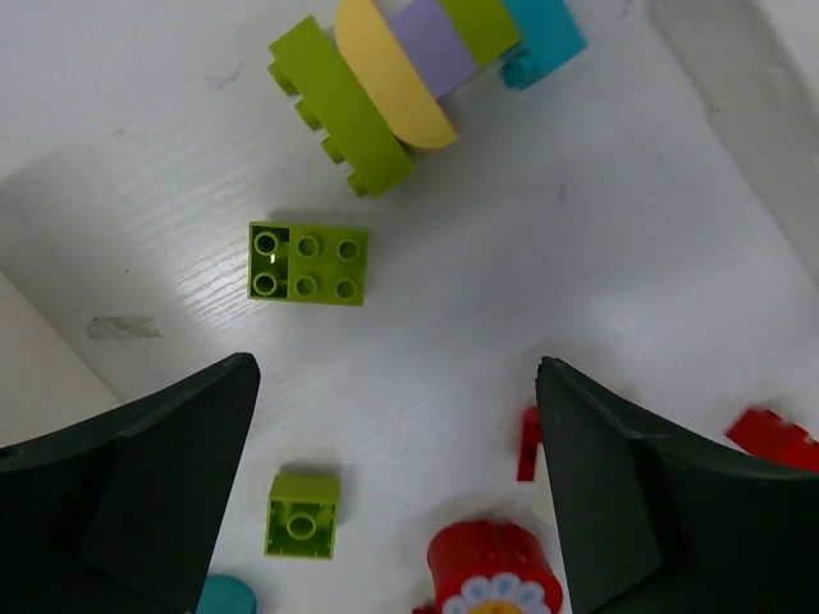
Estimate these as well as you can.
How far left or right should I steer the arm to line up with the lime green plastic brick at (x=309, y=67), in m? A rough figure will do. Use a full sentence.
The lateral offset of the lime green plastic brick at (x=309, y=67) from the gripper fingertips is 0.03 metres to the left.

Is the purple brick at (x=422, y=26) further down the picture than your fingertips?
No.

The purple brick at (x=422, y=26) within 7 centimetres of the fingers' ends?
no

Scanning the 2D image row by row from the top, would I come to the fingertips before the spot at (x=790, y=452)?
Yes.

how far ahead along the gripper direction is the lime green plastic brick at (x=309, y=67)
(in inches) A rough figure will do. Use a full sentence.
The along-axis distance from the fingertips to the lime green plastic brick at (x=309, y=67) works out to 4 inches.

